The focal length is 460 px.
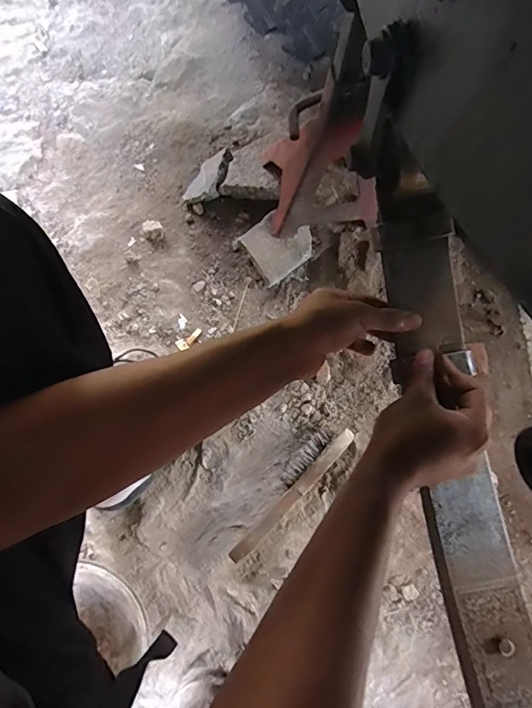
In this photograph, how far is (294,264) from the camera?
75.1 centimetres

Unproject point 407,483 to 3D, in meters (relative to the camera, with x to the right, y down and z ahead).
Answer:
(0.113, 0.103, 0.365)

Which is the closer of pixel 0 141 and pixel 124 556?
pixel 124 556

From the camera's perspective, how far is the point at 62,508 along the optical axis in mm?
300

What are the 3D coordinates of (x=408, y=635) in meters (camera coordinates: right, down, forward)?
(0.193, 0.382, 0.621)

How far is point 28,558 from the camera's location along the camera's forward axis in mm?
396

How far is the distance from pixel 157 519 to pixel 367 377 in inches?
14.97

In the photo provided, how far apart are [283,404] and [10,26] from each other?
94.8cm

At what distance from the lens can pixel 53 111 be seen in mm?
875

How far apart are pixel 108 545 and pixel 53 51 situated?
0.940 meters

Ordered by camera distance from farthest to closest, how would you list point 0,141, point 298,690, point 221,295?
1. point 0,141
2. point 221,295
3. point 298,690

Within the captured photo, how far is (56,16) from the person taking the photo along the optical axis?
952mm

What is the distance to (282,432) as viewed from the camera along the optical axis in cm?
69.6

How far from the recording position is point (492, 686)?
0.395m

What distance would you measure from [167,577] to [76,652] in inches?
10.17

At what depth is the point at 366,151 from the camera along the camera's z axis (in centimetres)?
39.9

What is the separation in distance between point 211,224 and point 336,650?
689mm

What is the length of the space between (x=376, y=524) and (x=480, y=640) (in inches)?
7.39

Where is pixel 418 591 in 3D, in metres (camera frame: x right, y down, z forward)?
(0.211, 0.328, 0.632)

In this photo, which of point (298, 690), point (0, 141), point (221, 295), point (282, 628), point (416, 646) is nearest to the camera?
point (298, 690)

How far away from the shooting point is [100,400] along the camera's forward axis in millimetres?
311

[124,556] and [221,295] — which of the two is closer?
[124,556]

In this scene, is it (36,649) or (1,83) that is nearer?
(36,649)
